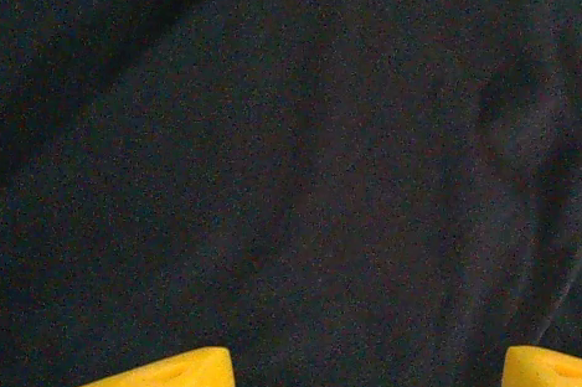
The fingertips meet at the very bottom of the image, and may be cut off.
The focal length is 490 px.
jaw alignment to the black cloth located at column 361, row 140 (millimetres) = left 1; up 15
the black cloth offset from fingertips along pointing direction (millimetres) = 88
